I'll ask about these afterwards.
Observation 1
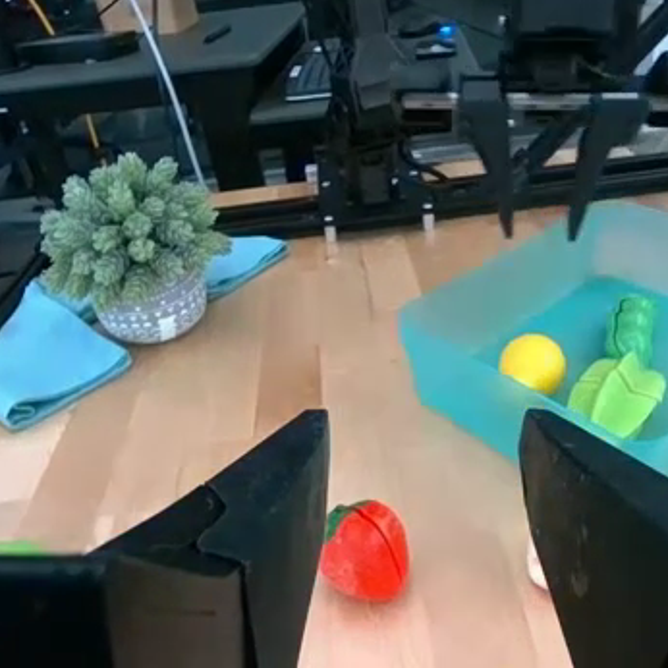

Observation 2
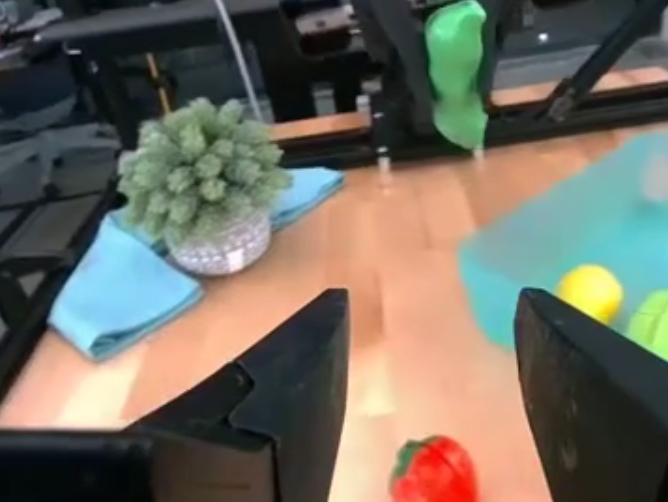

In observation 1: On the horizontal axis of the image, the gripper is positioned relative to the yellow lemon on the left.
